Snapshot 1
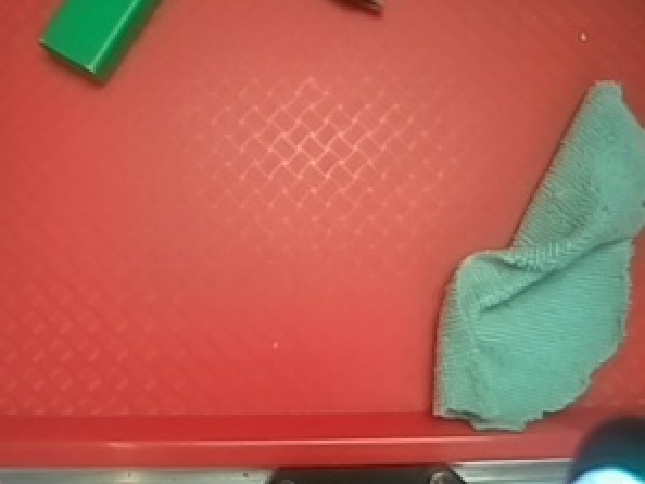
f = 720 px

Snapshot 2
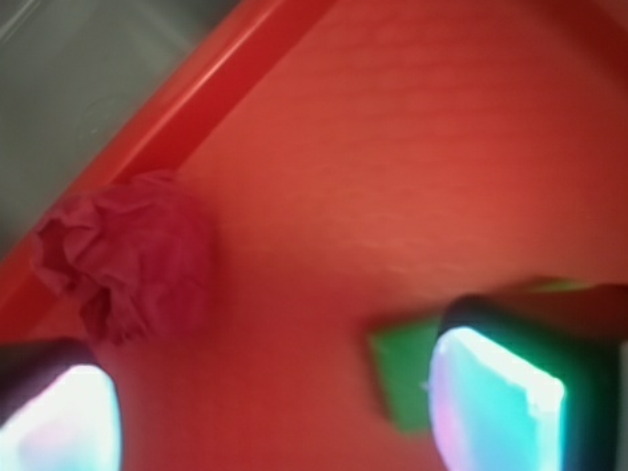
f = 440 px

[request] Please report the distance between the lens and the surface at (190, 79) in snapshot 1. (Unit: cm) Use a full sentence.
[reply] The distance from the camera to the surface at (190, 79) in snapshot 1 is 29.9 centimetres.
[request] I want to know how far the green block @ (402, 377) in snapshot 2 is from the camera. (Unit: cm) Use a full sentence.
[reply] The distance from the camera to the green block @ (402, 377) in snapshot 2 is 13.2 centimetres.
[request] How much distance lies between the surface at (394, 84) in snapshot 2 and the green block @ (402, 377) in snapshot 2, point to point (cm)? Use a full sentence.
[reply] Between the surface at (394, 84) in snapshot 2 and the green block @ (402, 377) in snapshot 2, the distance is 9.0 centimetres.
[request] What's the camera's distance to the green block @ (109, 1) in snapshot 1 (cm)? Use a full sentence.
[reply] The green block @ (109, 1) in snapshot 1 lies at roughly 29.1 centimetres from the camera.
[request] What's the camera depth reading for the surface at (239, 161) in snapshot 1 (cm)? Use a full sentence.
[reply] Along the camera's viewing axis, the surface at (239, 161) in snapshot 1 is 29.5 centimetres out.
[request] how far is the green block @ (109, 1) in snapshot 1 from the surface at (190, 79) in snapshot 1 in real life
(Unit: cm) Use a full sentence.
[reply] The direct distance between the surface at (190, 79) in snapshot 1 and the green block @ (109, 1) in snapshot 1 works out to 4.5 centimetres.
